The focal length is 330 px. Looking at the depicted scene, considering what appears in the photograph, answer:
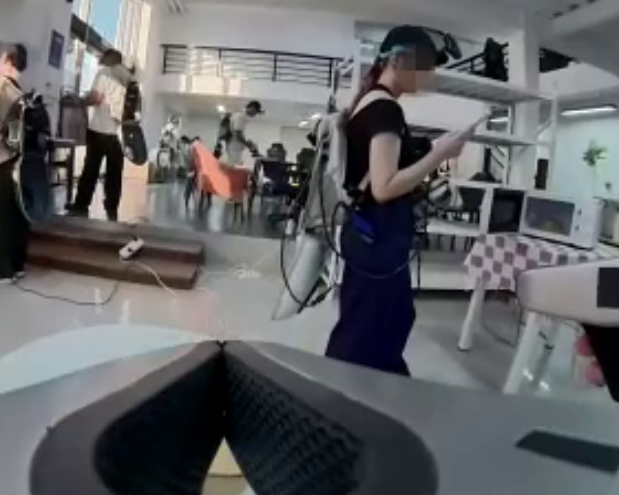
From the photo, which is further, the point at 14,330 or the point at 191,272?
the point at 191,272

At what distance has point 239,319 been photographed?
2131 mm

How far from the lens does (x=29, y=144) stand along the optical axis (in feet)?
5.158

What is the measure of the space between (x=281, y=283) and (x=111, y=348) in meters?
2.293

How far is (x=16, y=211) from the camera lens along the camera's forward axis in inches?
65.63

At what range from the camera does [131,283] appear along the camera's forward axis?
224.5 centimetres

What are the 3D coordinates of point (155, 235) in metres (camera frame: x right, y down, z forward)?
(-1.391, -0.081, 2.823)

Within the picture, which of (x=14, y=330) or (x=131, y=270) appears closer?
(x=14, y=330)

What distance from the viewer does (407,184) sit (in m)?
1.050

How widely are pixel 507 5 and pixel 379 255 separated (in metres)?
3.564

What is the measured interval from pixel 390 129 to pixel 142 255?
2.242m

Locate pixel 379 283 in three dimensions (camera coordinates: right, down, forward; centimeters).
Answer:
(24.0, 12.7, 118.7)

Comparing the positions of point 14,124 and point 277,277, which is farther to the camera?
point 277,277

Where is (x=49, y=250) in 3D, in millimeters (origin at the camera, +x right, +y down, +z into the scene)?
(-2070, 103, 2180)

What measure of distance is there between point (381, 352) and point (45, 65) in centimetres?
440.0

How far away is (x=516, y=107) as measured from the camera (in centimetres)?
312.6

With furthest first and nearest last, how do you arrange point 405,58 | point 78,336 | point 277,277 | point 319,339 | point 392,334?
point 277,277
point 319,339
point 392,334
point 405,58
point 78,336

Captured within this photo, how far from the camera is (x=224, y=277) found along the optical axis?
276.6cm

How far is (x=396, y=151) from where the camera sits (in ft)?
3.414

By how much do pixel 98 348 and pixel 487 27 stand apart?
404.7 centimetres

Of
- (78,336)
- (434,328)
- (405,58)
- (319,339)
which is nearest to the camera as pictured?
(78,336)

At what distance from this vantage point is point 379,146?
3.380 ft

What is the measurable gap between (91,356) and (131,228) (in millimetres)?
2604
